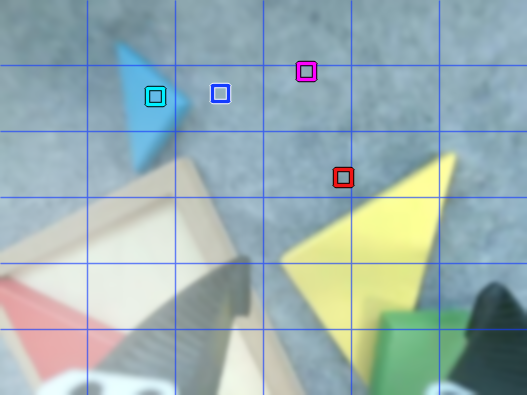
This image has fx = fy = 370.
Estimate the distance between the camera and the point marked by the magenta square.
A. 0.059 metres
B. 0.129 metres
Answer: B. 0.129 metres
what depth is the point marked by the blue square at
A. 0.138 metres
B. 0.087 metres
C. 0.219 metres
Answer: A. 0.138 metres
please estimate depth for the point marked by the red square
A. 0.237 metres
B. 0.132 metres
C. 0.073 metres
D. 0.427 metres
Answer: B. 0.132 metres
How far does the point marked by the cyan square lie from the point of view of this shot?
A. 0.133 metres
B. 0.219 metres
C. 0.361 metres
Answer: A. 0.133 metres
